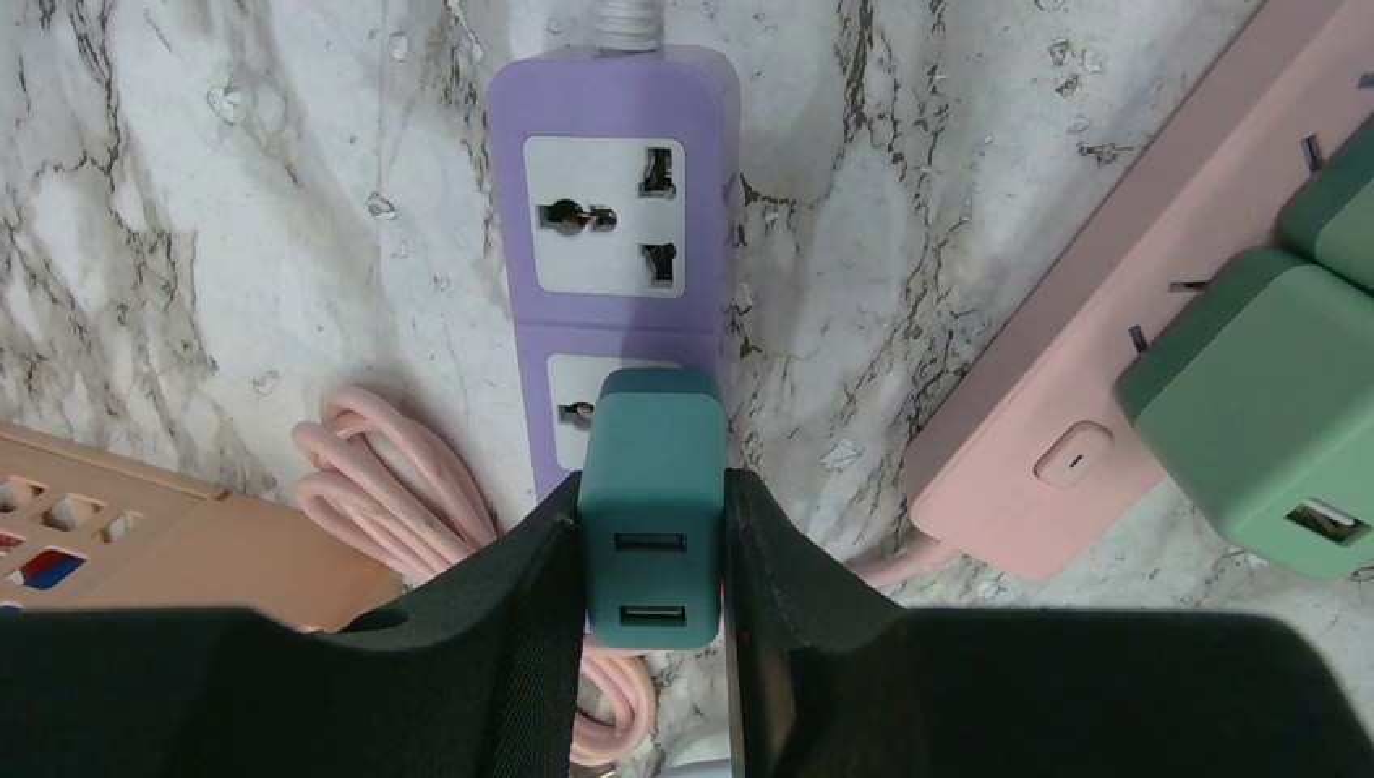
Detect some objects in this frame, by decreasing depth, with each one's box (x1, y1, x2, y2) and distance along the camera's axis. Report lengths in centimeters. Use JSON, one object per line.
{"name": "peach plastic basket", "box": [0, 425, 399, 631], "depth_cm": 22.5}
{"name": "pink cable", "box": [292, 387, 656, 767], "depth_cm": 20.6}
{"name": "pink cable", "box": [851, 535, 962, 588], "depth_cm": 19.8}
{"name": "pink power strip", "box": [906, 0, 1374, 579], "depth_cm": 16.3}
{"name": "purple power strip", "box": [488, 47, 740, 499], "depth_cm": 12.8}
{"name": "green power adapter", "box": [577, 368, 726, 650], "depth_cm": 11.8}
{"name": "green power adapter", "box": [1115, 248, 1374, 579], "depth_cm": 11.5}

